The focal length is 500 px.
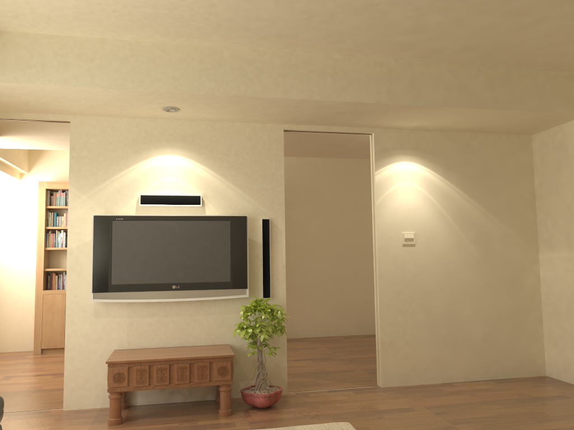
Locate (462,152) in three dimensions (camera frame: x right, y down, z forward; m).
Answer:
(1.87, -0.67, 5.30)

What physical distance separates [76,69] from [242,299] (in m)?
2.41

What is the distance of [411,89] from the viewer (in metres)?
4.37

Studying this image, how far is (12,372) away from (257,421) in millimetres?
3521

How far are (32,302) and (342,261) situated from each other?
478cm

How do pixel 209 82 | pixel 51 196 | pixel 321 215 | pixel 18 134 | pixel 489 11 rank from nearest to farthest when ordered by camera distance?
1. pixel 489 11
2. pixel 209 82
3. pixel 18 134
4. pixel 51 196
5. pixel 321 215

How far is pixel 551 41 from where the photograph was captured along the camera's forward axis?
13.2 ft

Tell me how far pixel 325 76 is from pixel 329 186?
423 centimetres

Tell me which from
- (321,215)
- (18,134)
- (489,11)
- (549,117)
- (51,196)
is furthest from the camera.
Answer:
(321,215)

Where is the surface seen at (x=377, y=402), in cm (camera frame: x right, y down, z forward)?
(80, 166, 439)

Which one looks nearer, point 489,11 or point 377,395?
point 489,11

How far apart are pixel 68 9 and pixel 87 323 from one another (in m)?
2.57

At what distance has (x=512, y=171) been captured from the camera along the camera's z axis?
5402 millimetres

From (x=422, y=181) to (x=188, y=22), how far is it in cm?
284

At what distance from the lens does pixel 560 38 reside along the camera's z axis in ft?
13.1

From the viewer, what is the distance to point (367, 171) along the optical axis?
853 cm

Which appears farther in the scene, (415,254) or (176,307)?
(415,254)

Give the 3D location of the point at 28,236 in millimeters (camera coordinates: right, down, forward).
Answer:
(-3807, 318, 7330)

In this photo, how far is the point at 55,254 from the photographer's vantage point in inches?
291

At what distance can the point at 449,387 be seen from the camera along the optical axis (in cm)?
484

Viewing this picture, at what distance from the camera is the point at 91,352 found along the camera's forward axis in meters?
4.36

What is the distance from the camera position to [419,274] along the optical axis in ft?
16.6
